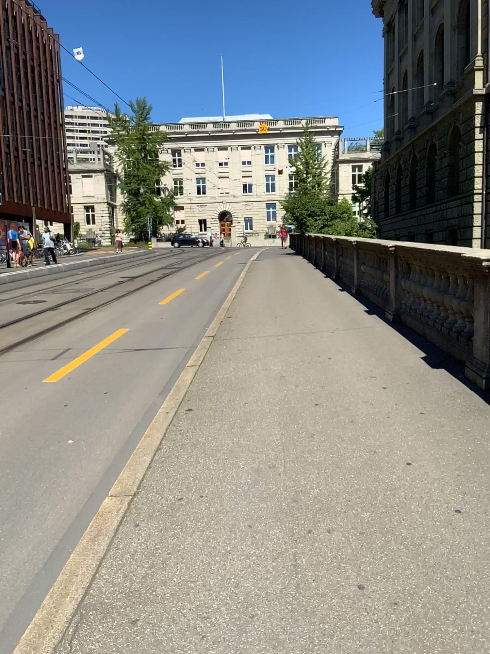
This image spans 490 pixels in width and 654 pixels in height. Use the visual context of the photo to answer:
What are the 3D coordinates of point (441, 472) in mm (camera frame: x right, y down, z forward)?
(1065, 803, 2967)

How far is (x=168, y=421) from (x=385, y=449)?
1.62 metres

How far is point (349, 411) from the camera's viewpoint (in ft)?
12.9

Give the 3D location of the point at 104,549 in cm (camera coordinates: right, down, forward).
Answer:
(-64, 102, 247)

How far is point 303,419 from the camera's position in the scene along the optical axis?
387 centimetres

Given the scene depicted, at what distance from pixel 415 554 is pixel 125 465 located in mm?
1811

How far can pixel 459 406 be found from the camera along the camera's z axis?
3.95 m

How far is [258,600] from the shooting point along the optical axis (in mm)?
2062

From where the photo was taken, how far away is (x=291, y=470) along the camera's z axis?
3.13 metres

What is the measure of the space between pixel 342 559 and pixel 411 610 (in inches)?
14.7

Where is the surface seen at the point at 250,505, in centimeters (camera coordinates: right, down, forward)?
(2, 91, 276)

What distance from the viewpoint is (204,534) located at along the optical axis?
8.28 feet

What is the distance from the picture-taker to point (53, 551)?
255cm

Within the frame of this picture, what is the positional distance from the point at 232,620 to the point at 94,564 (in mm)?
725

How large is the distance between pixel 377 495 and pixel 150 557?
1.17 m

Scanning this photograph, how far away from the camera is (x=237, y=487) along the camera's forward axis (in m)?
2.95

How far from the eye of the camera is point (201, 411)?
4.20 meters
